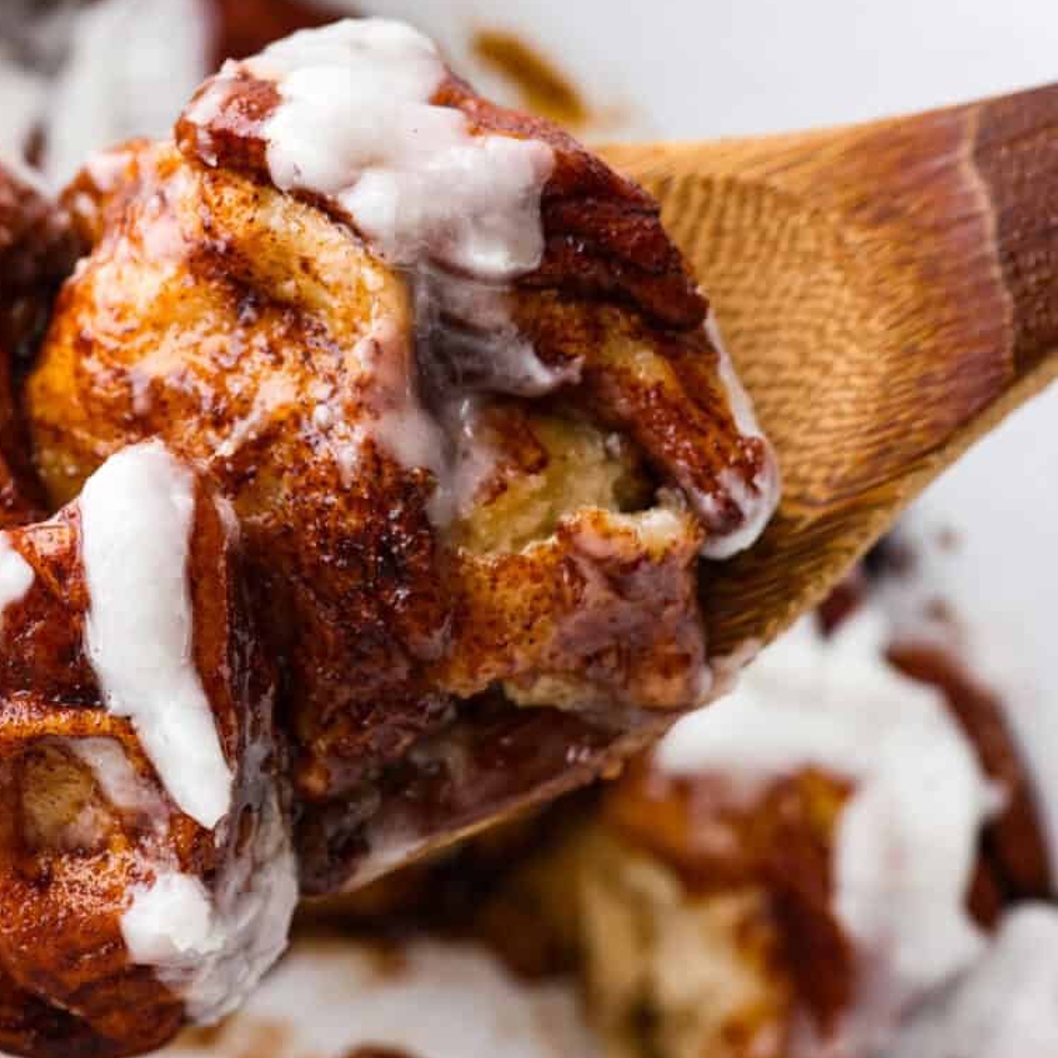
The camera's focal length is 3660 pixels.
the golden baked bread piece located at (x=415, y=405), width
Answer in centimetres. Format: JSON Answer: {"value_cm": 5.3}
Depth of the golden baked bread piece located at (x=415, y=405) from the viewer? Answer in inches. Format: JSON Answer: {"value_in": 9.9}
